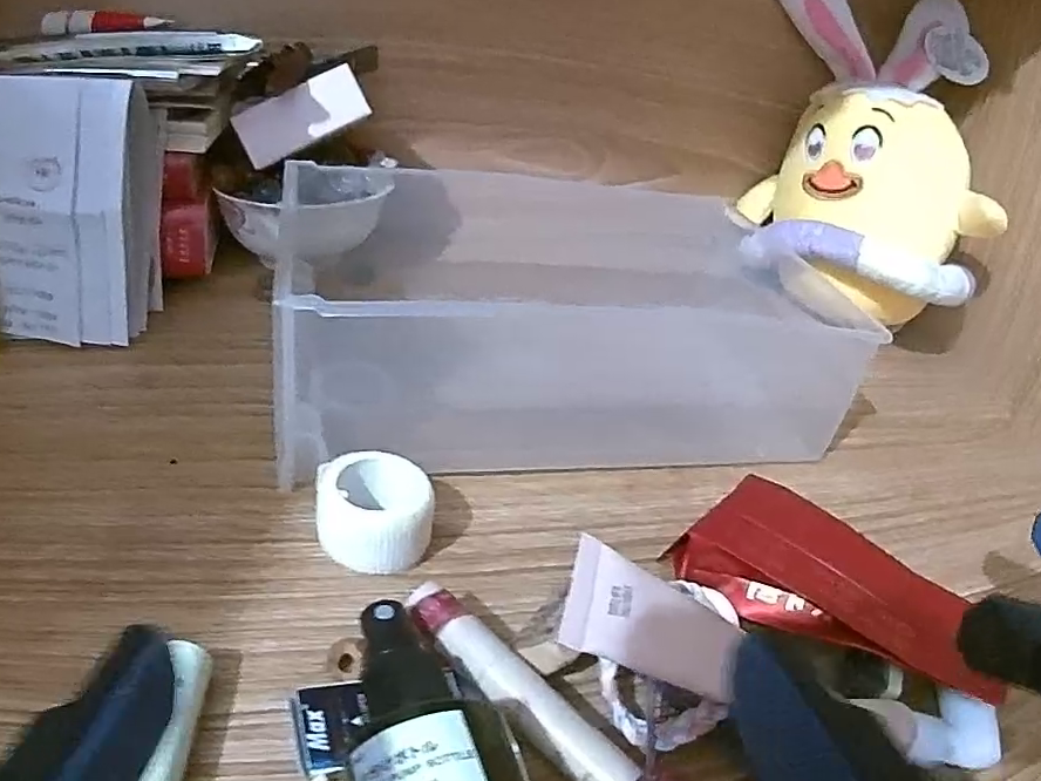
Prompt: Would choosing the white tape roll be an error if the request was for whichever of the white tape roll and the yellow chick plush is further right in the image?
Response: yes

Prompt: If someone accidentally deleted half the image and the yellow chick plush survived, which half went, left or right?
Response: left

